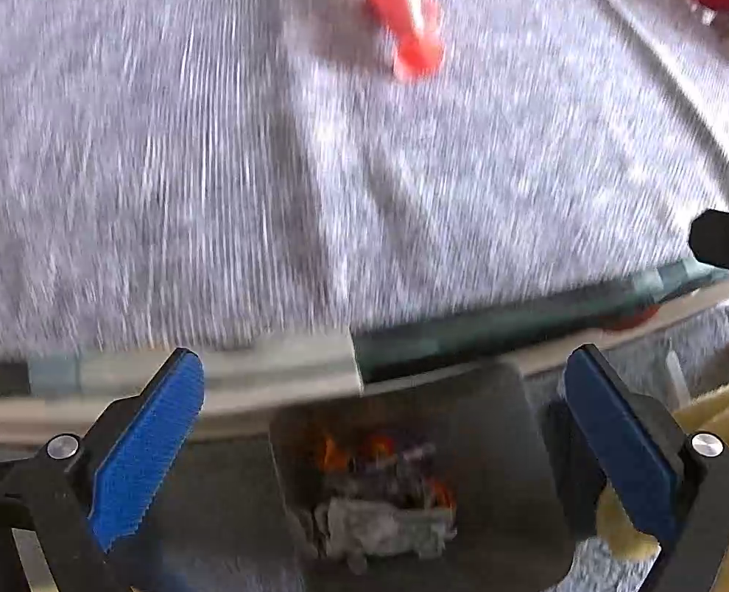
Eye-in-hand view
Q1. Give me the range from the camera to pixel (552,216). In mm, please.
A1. 203 millimetres

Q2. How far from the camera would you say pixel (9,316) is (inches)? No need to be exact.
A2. 6 inches

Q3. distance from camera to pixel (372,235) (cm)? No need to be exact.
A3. 18 centimetres

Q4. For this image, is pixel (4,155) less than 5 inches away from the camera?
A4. no

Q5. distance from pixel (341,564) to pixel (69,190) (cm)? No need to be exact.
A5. 43 centimetres

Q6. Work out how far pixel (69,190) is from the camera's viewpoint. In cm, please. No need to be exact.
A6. 17 centimetres

